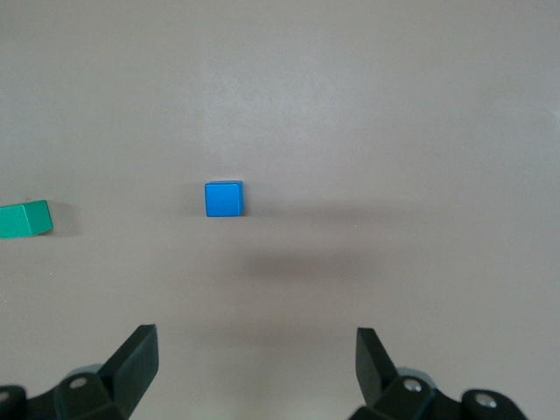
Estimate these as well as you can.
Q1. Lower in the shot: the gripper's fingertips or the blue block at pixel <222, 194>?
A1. the gripper's fingertips

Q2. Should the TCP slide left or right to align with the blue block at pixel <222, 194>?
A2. left

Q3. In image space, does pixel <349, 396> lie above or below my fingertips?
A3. below

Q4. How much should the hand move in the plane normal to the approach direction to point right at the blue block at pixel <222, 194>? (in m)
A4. 0.073 left, then 0.045 up

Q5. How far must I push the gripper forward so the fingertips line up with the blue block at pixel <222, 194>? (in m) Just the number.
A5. 0.339

